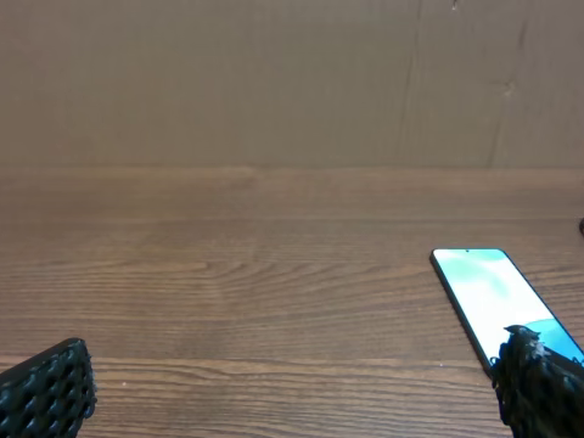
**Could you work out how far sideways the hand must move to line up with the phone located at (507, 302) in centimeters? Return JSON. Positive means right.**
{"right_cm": 19.3}

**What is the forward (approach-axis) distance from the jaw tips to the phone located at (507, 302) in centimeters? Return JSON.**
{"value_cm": 20.2}

